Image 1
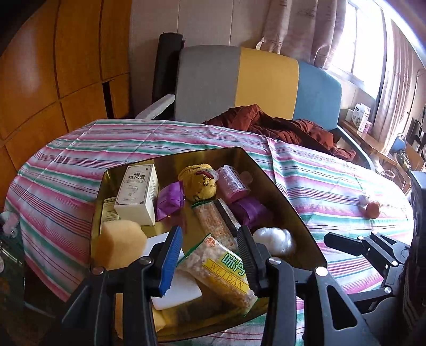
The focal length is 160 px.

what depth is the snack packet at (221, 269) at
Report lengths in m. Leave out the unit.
0.164
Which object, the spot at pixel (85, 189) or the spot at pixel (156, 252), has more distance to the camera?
spot at pixel (85, 189)
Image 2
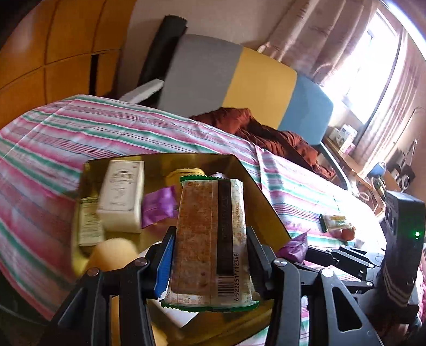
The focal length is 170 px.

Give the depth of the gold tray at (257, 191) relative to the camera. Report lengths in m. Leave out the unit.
0.274
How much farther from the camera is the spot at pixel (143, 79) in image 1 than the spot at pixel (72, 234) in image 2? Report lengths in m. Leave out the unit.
0.951
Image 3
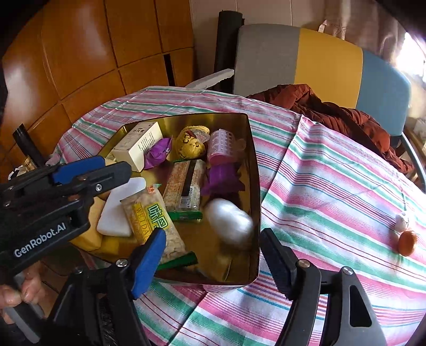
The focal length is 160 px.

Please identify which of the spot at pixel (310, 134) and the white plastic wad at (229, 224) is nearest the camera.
white plastic wad at (229, 224)
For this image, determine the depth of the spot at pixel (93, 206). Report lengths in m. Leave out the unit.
0.192
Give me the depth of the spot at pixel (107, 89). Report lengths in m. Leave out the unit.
0.665
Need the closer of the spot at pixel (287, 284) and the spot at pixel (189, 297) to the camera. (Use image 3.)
spot at pixel (287, 284)
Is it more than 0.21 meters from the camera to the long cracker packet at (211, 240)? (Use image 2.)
nope
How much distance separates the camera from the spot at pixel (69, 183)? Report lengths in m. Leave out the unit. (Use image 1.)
0.300
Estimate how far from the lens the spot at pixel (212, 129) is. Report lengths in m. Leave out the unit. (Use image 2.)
0.504
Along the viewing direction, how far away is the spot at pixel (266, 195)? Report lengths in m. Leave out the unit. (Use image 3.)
0.223
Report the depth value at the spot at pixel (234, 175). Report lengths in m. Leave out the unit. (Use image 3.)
0.212
